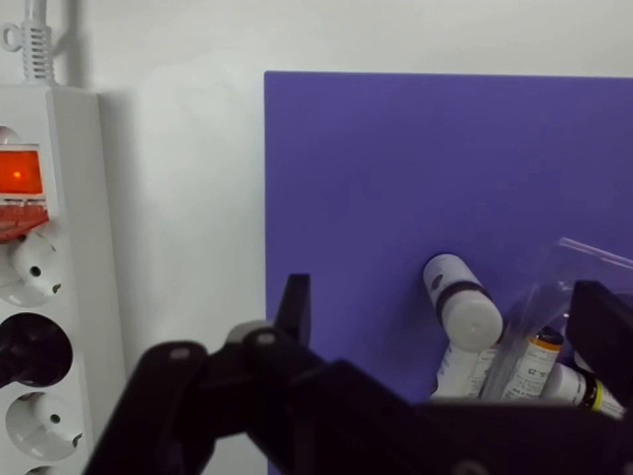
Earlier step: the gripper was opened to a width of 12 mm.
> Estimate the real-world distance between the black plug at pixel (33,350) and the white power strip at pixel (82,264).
I get 1.8 inches.
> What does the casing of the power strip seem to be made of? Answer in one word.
Plastic
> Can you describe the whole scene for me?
A purple mat lies on a pale, slightly shiny surface, with several small white containers and a clear plastic item gathered towards the lower right. On the left is a white power strip with a lit orange-red switch and a black plug in one socket. Dark gripper parts cover much of the bottom of the view.
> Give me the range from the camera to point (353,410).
It's 3.3 inches away.
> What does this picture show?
A dark gripper reaches over a purple mat with several small bottles on it, next to a white power strip on a pale surface.
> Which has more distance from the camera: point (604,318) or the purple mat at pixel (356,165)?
The purple mat at pixel (356,165), it's more distant.
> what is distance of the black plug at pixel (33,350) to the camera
Depth: 9.5 inches.
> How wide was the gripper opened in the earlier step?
The gripper was opened to 12 mm.
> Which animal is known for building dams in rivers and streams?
The beaver
